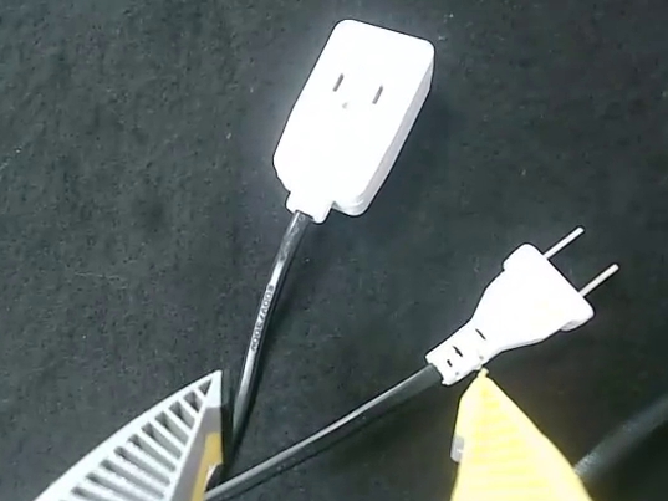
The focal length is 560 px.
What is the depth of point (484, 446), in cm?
10.3
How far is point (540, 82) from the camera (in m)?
0.165
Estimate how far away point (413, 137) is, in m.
0.169
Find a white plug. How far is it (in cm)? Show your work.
Pixel: (357, 108)
Opposite edges: (305, 213), (393, 32)
Span in pixels = √((393 - 305)² + (213 - 32)²) = 201 px
Real span ≈ 5.5 cm
Depth = focal length × real span / span in pixels = 560 × 5.5 / 201 = 15.3 cm
